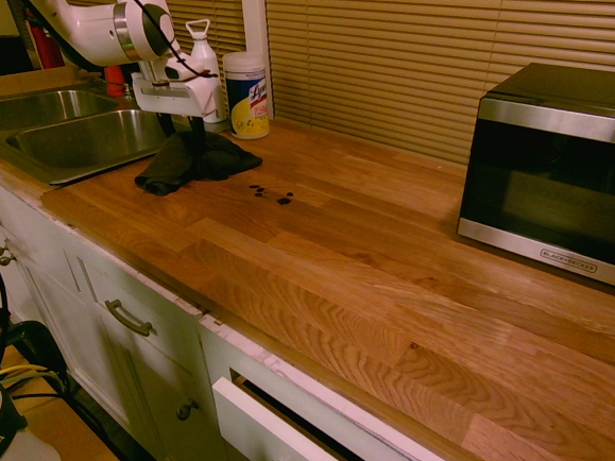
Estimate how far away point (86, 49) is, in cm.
69.7
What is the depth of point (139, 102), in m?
0.920
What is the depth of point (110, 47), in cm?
70.1
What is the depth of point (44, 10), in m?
0.600
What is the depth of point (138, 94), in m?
0.906
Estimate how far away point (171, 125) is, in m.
0.944
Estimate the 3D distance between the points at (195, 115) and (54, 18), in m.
0.283
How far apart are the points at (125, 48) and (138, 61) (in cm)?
3.6
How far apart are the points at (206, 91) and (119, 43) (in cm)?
17.8
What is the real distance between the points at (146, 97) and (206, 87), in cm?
16.1
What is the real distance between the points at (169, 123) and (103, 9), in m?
0.279
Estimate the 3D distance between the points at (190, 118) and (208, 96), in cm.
7.0
